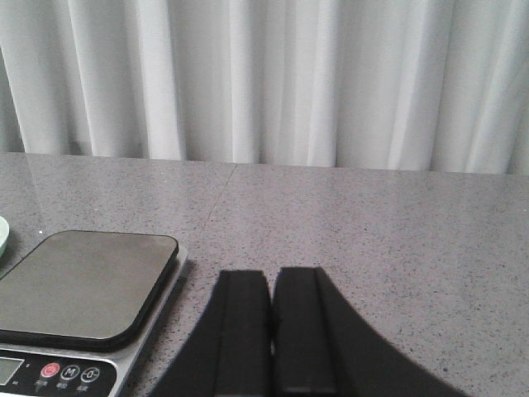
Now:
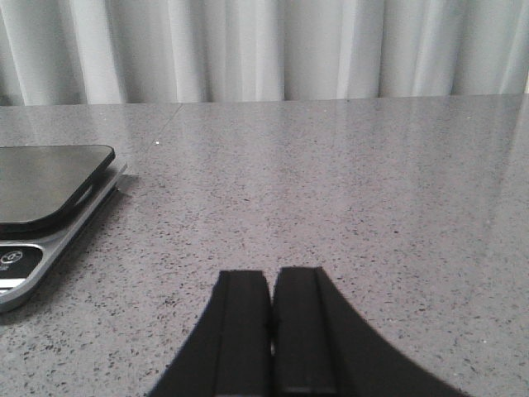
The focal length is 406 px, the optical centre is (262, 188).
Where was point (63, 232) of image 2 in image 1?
[133, 346]
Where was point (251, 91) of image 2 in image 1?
[303, 152]
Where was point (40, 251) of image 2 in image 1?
[115, 369]
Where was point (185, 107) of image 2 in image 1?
[239, 169]
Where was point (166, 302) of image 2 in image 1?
out of view
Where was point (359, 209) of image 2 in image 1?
[408, 332]
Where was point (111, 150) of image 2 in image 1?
[176, 244]
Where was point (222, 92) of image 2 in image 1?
[275, 154]
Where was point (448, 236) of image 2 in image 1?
[496, 381]
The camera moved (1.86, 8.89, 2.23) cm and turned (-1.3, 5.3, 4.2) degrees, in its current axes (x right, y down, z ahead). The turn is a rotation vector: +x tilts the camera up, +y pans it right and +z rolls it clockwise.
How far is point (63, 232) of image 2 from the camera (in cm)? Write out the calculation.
Same point in image 1: (133, 346)
Lens distortion: small
Corrected for the turn = (133, 346) rotated by (1.3, -5.3, -4.2) degrees = (104, 351)
Shift in y = 351 - 232 = 119 px
Pixels from centre = 351 - 188 = 163 px
Depth = (focal length * move down - pixels from centre * move ahead) / shift = (406 * 8.89 - 163 * 2.23) / 119 = (3609.34 - 363.49) / 119 = 3245.85 / 119 = 27.3 cm
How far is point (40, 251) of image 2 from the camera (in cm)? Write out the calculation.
Same point in image 1: (115, 369)
Lens distortion: small
Corrected for the turn = (115, 369) rotated by (1.3, -5.3, -4.2) degrees = (87, 376)
Shift in y = 376 - 251 = 125 px
Pixels from centre = 376 - 188 = 188 px
Depth = (focal length * move down - pixels from centre * move ahead) / shift = (406 * 8.89 - 188 * 2.23) / 125 = (3609.34 - 419.24) / 125 = 3190.1 / 125 = 25.5 cm
